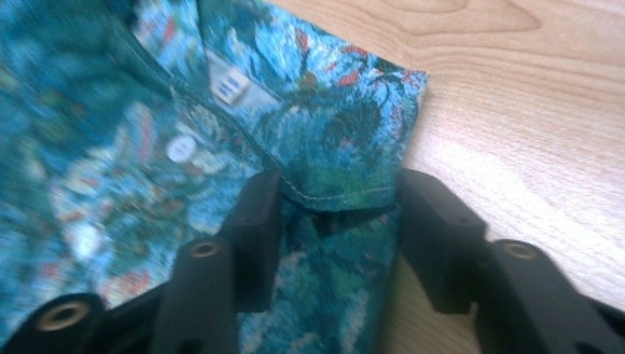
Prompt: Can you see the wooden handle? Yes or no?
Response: No.

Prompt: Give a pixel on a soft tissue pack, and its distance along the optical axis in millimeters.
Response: I can't tell, because I don't see any soft tissue pack.

Prompt: depth of the small white label
I need it in millimeters.
Response: Its depth is about 134 mm.

